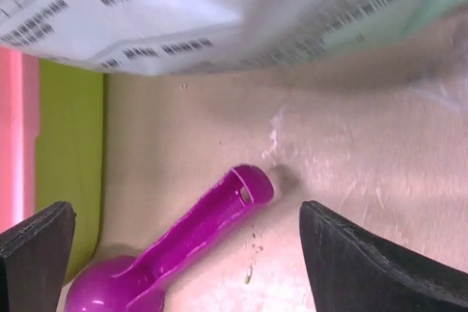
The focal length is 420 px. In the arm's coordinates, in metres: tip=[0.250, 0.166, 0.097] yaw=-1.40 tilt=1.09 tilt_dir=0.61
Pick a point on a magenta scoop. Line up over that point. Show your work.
Magenta scoop: at (115, 297)
Spot straight below the gripper: (271, 202)
Error right in the image ≈ -0.102 m
Error up in the image ≈ -0.061 m
Image right, in the arm's axes = (cos(yaw), sin(yaw)) = (cos(-1.40), sin(-1.40)) = (0.170, -0.985)
Image up, in the arm's axes = (-sin(yaw), cos(yaw)) = (0.985, 0.170)
Move = error right × image right + error up × image up = -0.102 × (0.170, -0.985) + (-0.061) × (0.985, 0.170) = (-0.077, 0.090) m
Goal = tip + move = (0.250, 0.166) + (-0.077, 0.090) = (0.173, 0.256) m
Length of the move = √((-0.077)² + 0.090²) = 0.118 m
Already lined up (within 0.02 m)? 0.118 ≥ 0.02, so no
